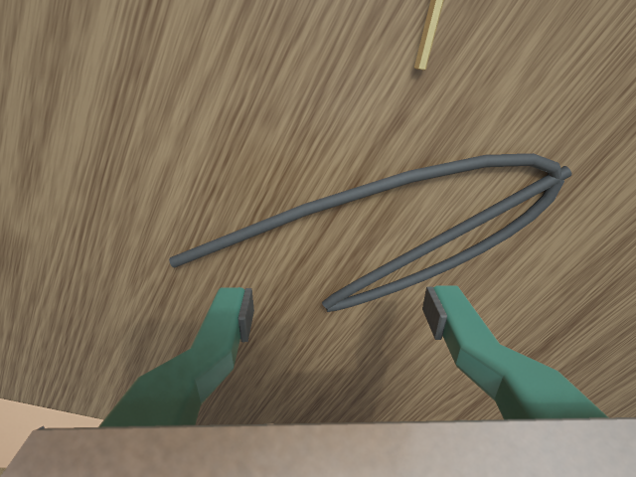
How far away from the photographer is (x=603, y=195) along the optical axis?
144 millimetres

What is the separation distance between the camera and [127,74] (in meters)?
0.108

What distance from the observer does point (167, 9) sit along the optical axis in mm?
100

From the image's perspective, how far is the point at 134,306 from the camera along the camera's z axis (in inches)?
6.05

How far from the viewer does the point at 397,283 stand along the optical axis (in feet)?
0.509

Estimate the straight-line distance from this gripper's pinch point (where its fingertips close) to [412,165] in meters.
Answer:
0.055

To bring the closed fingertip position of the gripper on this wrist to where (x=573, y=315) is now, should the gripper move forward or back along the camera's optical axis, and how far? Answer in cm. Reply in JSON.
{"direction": "forward", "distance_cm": 5.9}

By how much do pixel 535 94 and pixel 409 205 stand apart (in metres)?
0.055

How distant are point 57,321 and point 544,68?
21.1cm

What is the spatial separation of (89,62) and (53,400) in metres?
0.167

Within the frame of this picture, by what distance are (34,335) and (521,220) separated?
212 mm

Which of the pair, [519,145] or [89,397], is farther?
[89,397]

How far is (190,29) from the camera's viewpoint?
0.338 feet

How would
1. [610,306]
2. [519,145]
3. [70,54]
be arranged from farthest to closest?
1. [610,306]
2. [519,145]
3. [70,54]

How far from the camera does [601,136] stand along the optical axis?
0.430ft

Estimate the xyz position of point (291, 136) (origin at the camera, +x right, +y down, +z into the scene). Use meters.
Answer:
(-0.009, -0.035, 0.122)

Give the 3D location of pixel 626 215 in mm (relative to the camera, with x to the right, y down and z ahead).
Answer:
(130, -10, 150)

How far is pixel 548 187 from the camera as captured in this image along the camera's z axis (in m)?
0.135

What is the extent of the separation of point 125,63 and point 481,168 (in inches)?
4.88

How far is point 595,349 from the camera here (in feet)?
0.641

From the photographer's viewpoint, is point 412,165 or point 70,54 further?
point 412,165

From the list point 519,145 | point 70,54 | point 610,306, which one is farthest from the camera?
point 610,306

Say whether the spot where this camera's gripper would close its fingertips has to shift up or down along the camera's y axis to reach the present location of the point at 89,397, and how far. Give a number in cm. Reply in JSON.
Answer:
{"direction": "down", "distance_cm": 6.1}

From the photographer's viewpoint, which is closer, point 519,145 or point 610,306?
point 519,145

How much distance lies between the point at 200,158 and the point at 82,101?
0.038 metres

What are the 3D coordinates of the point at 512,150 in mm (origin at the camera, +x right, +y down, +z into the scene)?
(71, -32, 131)

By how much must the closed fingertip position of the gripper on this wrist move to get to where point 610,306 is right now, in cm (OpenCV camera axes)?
(13.9, 1.4, 5.8)
